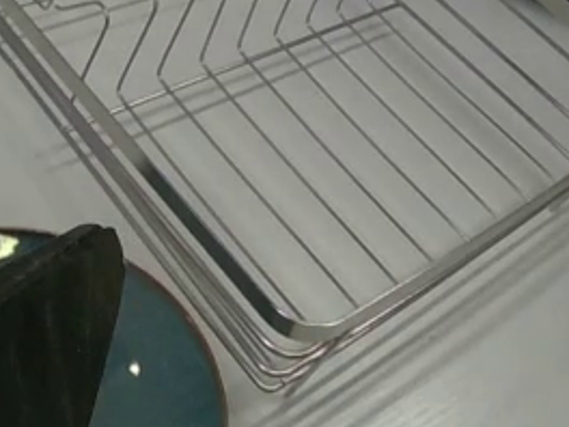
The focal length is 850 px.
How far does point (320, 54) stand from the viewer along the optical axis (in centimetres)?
60.5

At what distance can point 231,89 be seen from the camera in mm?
567

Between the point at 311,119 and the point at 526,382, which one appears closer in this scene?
the point at 526,382

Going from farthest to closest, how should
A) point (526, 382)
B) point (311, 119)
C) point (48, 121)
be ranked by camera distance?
point (311, 119) → point (48, 121) → point (526, 382)

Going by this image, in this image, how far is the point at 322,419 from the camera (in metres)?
0.441

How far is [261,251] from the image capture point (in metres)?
0.493

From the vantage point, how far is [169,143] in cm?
53.0

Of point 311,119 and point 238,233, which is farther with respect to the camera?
point 311,119

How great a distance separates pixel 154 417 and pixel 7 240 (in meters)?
0.119

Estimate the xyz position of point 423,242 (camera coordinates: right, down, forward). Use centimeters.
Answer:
(8.6, 1.8, 51.8)

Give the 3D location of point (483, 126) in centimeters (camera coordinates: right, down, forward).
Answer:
(14.4, -6.3, 59.4)

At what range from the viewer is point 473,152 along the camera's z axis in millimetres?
574

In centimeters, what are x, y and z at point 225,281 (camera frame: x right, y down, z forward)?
(-3.2, 3.7, 48.2)

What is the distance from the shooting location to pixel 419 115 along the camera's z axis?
1.926 ft

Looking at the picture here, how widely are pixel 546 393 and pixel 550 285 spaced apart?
75mm

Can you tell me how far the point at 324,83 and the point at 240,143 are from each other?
0.286 ft

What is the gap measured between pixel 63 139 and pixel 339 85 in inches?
7.47

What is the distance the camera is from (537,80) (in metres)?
0.636

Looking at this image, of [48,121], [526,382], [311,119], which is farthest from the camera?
[311,119]

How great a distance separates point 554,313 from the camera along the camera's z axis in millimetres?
508

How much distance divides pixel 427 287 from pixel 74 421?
309mm

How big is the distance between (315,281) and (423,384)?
0.083 metres
